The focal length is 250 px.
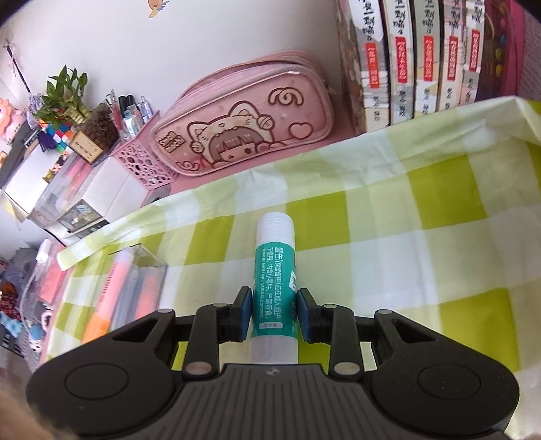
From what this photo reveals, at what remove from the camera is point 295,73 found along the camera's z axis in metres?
0.20

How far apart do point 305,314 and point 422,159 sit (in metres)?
0.14

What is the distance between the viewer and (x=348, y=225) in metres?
0.19

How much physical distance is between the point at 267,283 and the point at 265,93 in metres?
0.19

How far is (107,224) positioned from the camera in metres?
0.33

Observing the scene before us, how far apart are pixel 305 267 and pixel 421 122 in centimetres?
13.4

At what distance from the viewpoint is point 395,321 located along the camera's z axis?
7.9 cm

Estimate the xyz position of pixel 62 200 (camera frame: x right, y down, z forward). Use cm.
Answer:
(-34.6, -5.7, 30.5)

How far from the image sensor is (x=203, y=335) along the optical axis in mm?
72

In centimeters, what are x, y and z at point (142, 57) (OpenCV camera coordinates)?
(-18.3, -25.1, 25.4)

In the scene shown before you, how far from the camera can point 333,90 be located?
0.921 feet

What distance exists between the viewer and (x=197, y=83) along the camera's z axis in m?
0.27

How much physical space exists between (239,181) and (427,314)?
21.5cm

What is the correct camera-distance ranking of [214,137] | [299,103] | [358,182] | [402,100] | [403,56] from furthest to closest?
[214,137]
[299,103]
[358,182]
[402,100]
[403,56]

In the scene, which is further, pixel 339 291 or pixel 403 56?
pixel 339 291

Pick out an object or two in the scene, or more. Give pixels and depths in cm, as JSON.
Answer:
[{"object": "smooth cylindrical glue stick", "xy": [275, 281], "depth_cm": 13.2}]

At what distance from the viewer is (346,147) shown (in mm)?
174

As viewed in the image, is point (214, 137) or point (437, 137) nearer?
point (437, 137)
